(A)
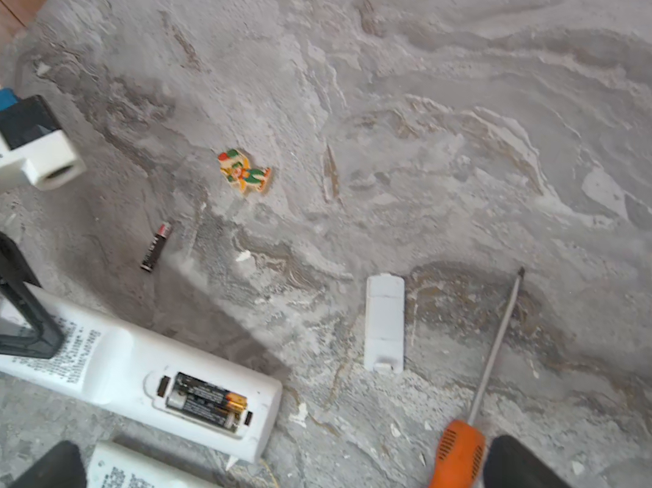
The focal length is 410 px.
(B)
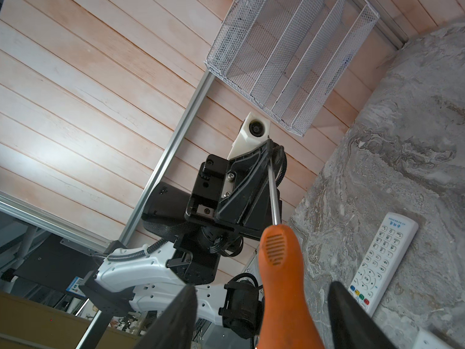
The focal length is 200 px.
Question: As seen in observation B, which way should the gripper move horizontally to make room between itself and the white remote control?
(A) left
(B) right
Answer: A

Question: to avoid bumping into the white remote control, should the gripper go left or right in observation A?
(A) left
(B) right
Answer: B

